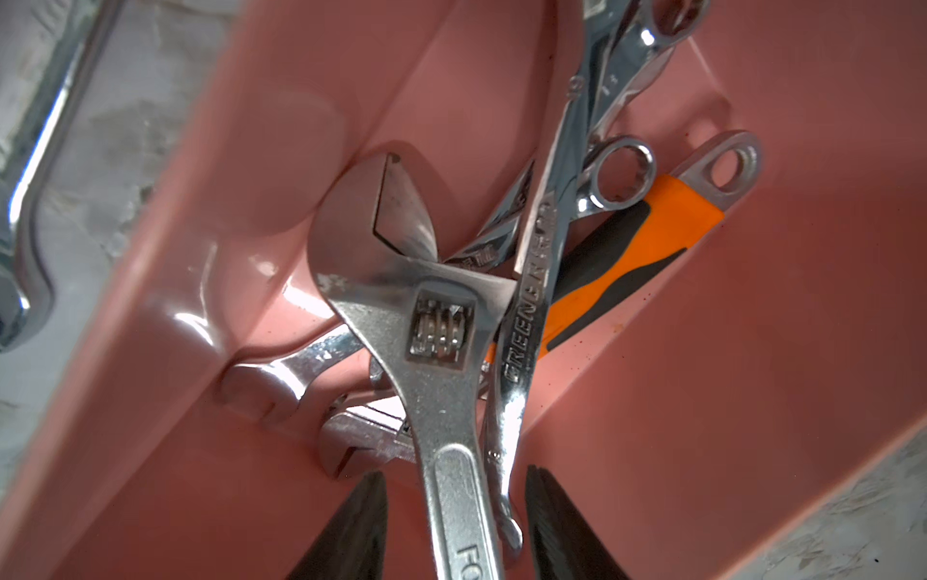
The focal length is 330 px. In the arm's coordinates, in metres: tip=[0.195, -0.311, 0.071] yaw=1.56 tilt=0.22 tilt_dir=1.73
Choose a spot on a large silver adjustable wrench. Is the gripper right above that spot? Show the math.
Large silver adjustable wrench: at (442, 321)
Going straight down, the gripper lands at: (452, 458)
Gap right in the image ≈ 0.000 m
Gap up in the image ≈ 0.038 m
Image right, in the arm's axes = (cos(yaw), sin(yaw)) = (cos(1.56), sin(1.56)) = (0.011, 1.000)
Image up, in the arm's axes = (-sin(yaw), cos(yaw)) = (-1.000, 0.011)
Move = gap right · image right + gap up · image up = 0.000 · (0.011, 1.000) + 0.038 · (-1.000, 0.011) = (-0.038, 0.000) m
Target = tip + move = (0.195, -0.311) + (-0.038, 0.000) = (0.157, -0.311) m
Length of the move = √((-0.038)² + 0.000²) = 0.038 m
Lined up (within 0.02 m)? 0.038 ≥ 0.02, so no
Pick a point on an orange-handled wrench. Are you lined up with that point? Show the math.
Orange-handled wrench: at (651, 240)
Going straight down, the gripper lands at: (452, 458)
Gap right in the image ≈ 0.077 m
Gap up in the image ≈ 0.055 m
Image right, in the arm's axes = (cos(yaw), sin(yaw)) = (cos(1.56), sin(1.56)) = (0.011, 1.000)
Image up, in the arm's axes = (-sin(yaw), cos(yaw)) = (-1.000, 0.011)
Move = gap right · image right + gap up · image up = 0.077 · (0.011, 1.000) + 0.055 · (-1.000, 0.011) = (-0.054, 0.078) m
Target = tip + move = (0.195, -0.311) + (-0.054, 0.078) = (0.141, -0.233) m
Length of the move = √((-0.054)² + 0.078²) = 0.095 m
Lined up (within 0.02 m)? 0.095 ≥ 0.02, so no
